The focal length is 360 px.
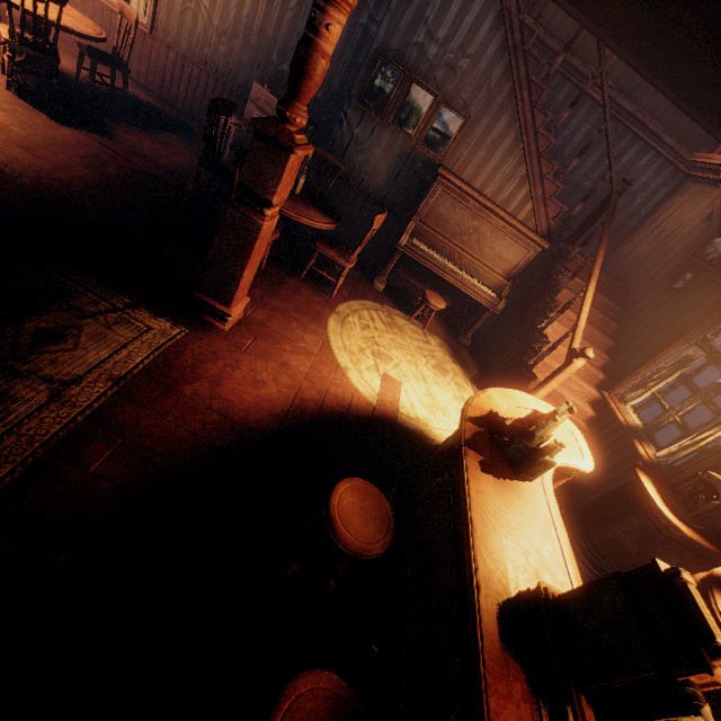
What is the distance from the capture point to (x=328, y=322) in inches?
166

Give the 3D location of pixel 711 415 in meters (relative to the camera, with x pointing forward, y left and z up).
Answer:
(9.62, -9.37, -1.46)

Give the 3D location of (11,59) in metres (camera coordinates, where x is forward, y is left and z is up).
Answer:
(4.05, 3.92, 3.39)

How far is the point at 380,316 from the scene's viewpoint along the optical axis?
5.05m

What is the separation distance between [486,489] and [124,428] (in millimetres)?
2167

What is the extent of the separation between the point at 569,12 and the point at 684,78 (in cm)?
152

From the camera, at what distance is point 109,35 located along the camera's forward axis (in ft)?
21.2

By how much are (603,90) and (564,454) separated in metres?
4.97

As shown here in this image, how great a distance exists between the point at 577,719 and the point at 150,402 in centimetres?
261

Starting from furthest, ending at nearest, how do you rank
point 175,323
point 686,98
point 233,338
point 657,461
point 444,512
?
point 686,98
point 657,461
point 233,338
point 175,323
point 444,512

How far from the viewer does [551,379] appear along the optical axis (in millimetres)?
4336

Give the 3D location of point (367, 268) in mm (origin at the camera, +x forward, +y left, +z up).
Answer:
(6105, -124, 1555)

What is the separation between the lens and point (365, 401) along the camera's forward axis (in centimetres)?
359

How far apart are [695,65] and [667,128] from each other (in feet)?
8.92

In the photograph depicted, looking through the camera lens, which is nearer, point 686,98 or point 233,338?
point 233,338

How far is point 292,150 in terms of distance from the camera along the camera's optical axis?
2371 millimetres

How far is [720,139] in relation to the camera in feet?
15.2

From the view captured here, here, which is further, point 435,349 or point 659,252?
point 659,252

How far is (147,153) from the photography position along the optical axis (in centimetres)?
490

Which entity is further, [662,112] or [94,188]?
[662,112]

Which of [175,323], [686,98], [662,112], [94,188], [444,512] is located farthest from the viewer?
[662,112]

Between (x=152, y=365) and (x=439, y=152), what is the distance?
16.6 feet

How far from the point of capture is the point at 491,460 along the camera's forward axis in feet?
7.29
